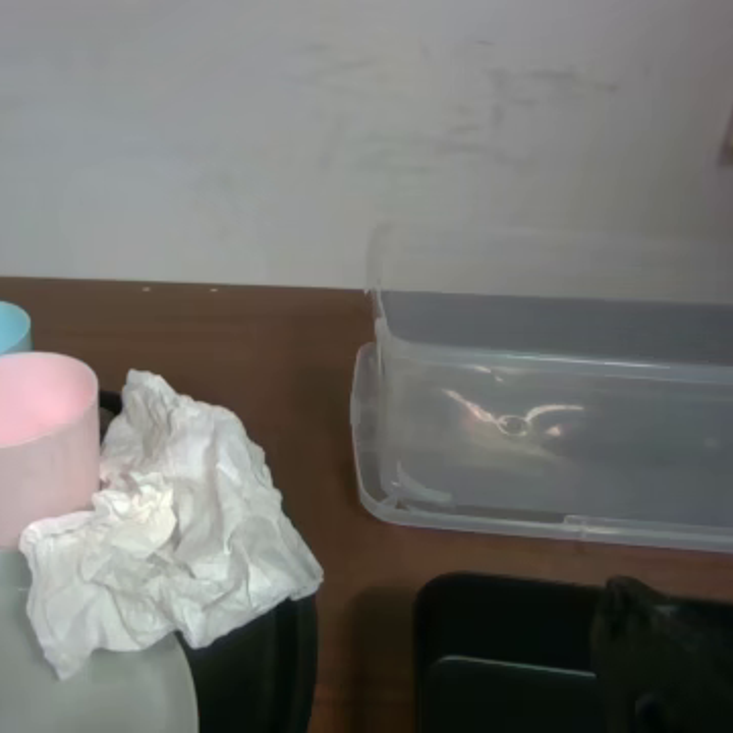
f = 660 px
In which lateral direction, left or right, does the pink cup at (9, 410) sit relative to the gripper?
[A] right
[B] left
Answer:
B
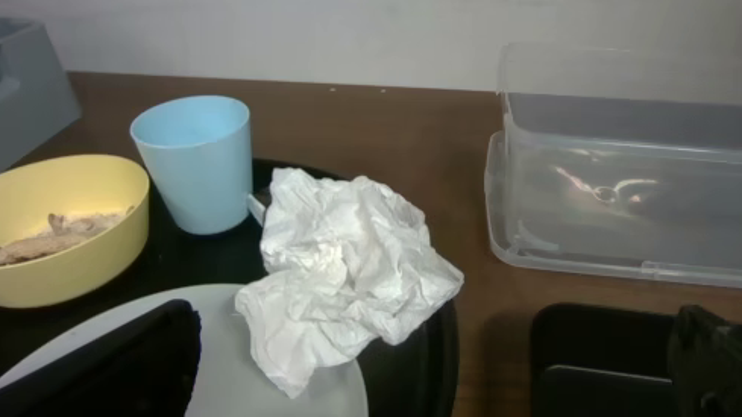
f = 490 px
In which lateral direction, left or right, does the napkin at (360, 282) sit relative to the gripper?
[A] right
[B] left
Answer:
B
